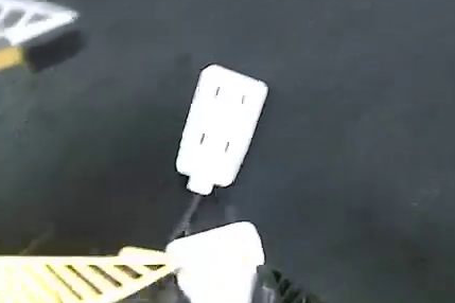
Which one is closer to the lens, the white two-prong plug near (219, 264) or the white outlet socket near (224, 126), in this image? The white two-prong plug is closer.
Determine whether the white outlet socket near (224, 126) is narrower than 0.02 m. no
In the real world, how long is the white outlet socket near (224, 126) (m)? No need to be exact. I make the white outlet socket near (224, 126) about 0.06 m.
